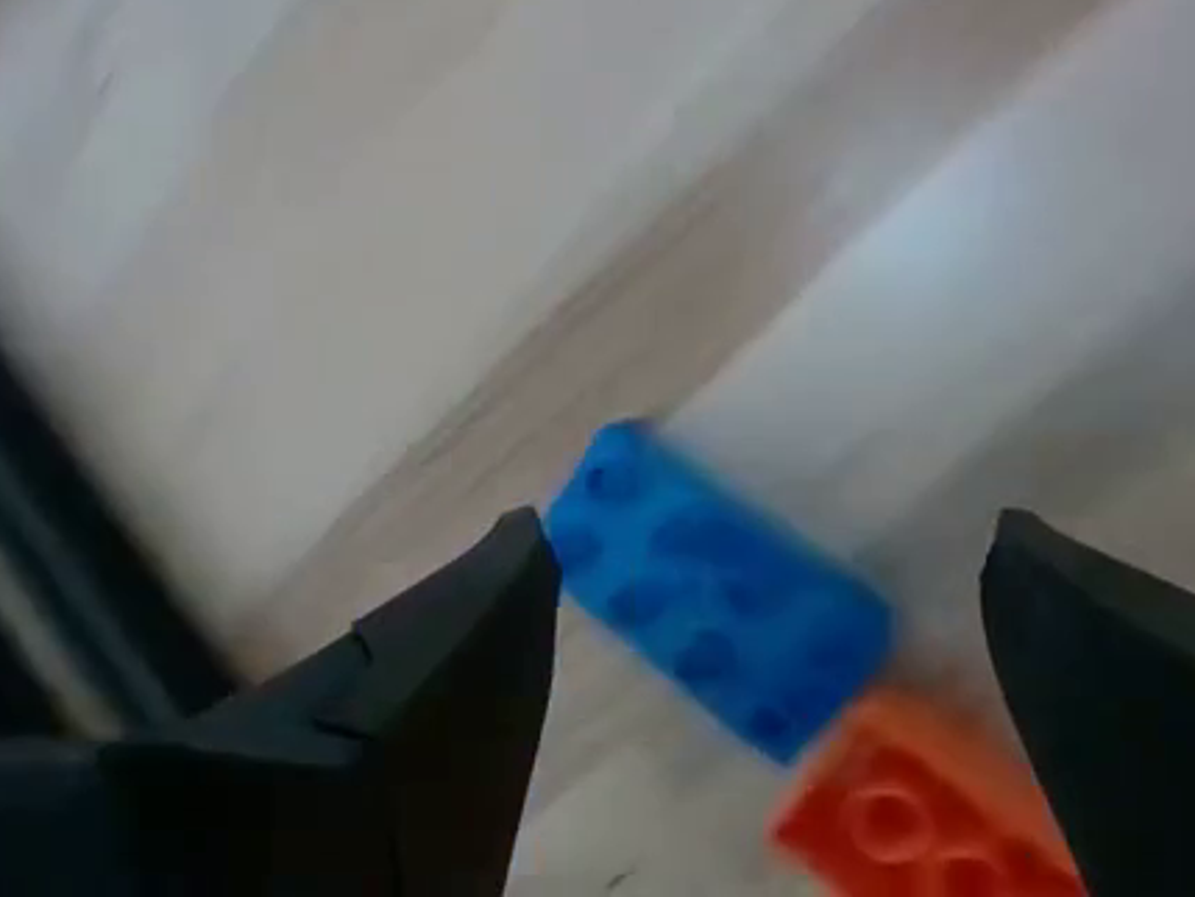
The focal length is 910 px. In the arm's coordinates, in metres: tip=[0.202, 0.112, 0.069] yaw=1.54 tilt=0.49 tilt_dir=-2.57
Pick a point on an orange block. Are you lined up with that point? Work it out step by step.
Orange block: at (912, 817)
Spot straight below the gripper: (836, 521)
Offset right in the image: about 0.014 m
Offset up in the image: about -0.047 m
Image right, in the arm's axes = (cos(yaw), sin(yaw)) = (cos(1.54), sin(1.54)) = (0.031, 1.000)
Image up, in the arm's axes = (-sin(yaw), cos(yaw)) = (-1.000, 0.031)
Move = offset right * image right + offset up * image up = 0.014 * (0.031, 1.000) + (-0.047) * (-1.000, 0.031) = (0.047, 0.013) m
Target = tip + move = (0.202, 0.112) + (0.047, 0.013) = (0.249, 0.125) m
Distance to move = sqrt(0.047^2 + 0.013^2) = 0.049 m
Lined up (within 0.02 m)? 0.049 >= 0.02, so no
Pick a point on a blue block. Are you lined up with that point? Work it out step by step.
Blue block: at (694, 575)
Spot straight below the gripper: (836, 521)
Offset right in the image: about -0.021 m
Offset up in the image: about -0.008 m
Image right, in the arm's axes = (cos(yaw), sin(yaw)) = (cos(1.54), sin(1.54)) = (0.031, 1.000)
Image up, in the arm's axes = (-sin(yaw), cos(yaw)) = (-1.000, 0.031)
Move = offset right * image right + offset up * image up = -0.021 * (0.031, 1.000) + (-0.008) * (-1.000, 0.031) = (0.007, -0.021) m
Target = tip + move = (0.202, 0.112) + (0.007, -0.021) = (0.209, 0.091) m
Distance to move = sqrt(0.007^2 + (-0.021)^2) = 0.022 m
Lined up (within 0.02 m)? 0.022 >= 0.02, so no
